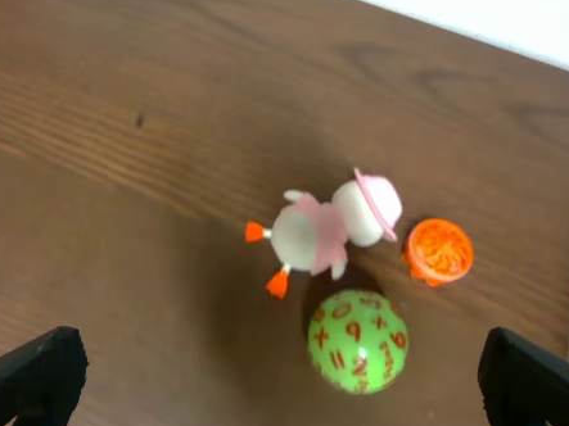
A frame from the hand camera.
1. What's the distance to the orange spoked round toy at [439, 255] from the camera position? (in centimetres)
around 33.0 centimetres
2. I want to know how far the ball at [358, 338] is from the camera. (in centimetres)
around 25.2 centimetres
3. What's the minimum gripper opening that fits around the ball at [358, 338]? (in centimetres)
around 6.2 centimetres
